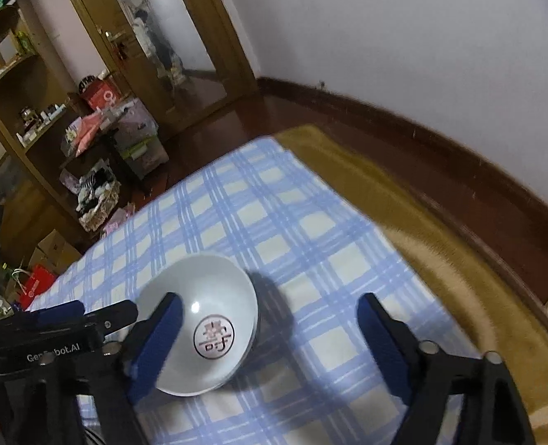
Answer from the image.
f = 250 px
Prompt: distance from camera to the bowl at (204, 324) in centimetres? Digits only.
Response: 20.8

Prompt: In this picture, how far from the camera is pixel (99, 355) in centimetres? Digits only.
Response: 6.3

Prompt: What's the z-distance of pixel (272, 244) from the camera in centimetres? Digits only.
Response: 25.0

